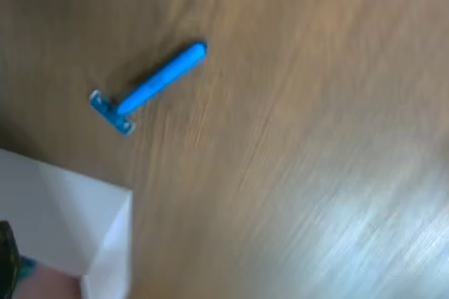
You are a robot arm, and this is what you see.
the blue handle at (183,63) left or right of hand ... Left
the blue handle at (183,63) approach depth from fingertips ... 210 millimetres
